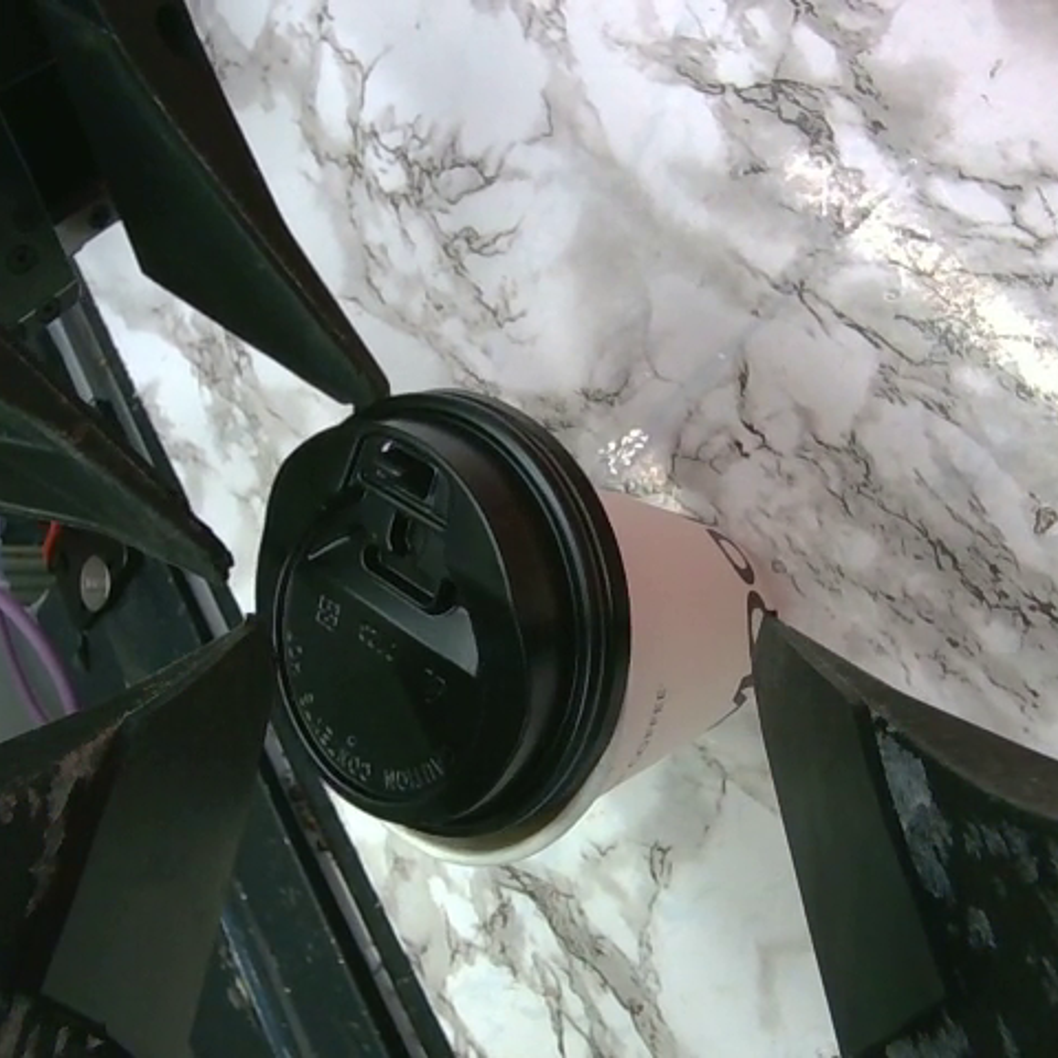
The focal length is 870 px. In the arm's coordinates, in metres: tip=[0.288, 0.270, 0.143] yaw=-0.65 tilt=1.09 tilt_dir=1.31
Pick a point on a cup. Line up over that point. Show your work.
Cup: pixel (503, 633)
Going straight down, the gripper lands at: (510, 648)
Gap right in the picture ≈ 0.002 m
Gap up in the picture ≈ 0.003 m
Picture right, in the arm's axes = (cos(yaw), sin(yaw)) = (cos(-0.65), sin(-0.65)) = (0.796, -0.605)
Picture up, in the arm's axes = (-sin(yaw), cos(yaw)) = (0.605, 0.796)
Move = gap right * picture right + gap up * picture up = 0.002 * (0.796, -0.605) + 0.003 * (0.605, 0.796) = (0.003, 0.001) m
Target = tip + move = (0.288, 0.270) + (0.003, 0.001) = (0.291, 0.271) m
Distance to move = sqrt(0.003^2 + 0.001^2) = 0.003 m
Lined up before the move (within 0.02 m)? 0.003 < 0.02, so yes
